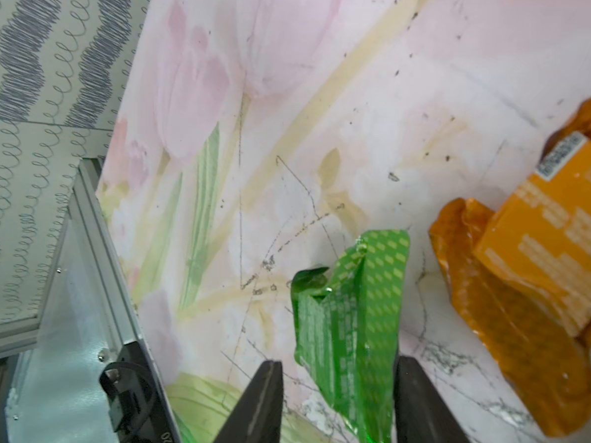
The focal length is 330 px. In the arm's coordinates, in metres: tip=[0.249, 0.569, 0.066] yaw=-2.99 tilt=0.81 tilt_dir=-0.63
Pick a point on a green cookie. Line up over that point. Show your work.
Green cookie: pixel (353, 307)
Where the gripper would land: (406, 332)
Gap right in the image ≈ -0.005 m
Gap up in the image ≈ 0.014 m
Image right, in the arm's axes = (cos(yaw), sin(yaw)) = (cos(-2.99), sin(-2.99)) = (-0.989, -0.151)
Image up, in the arm's axes = (-sin(yaw), cos(yaw)) = (0.151, -0.989)
Move = gap right × image right + gap up × image up = -0.005 × (-0.989, -0.151) + 0.014 × (0.151, -0.989) = (0.007, -0.013) m
Goal = tip + move = (0.249, 0.569) + (0.007, -0.013) = (0.256, 0.556) m
Distance to move = √(0.007² + (-0.013)²) = 0.015 m
Lined up already (within 0.02 m)? 0.015 < 0.02, so yes
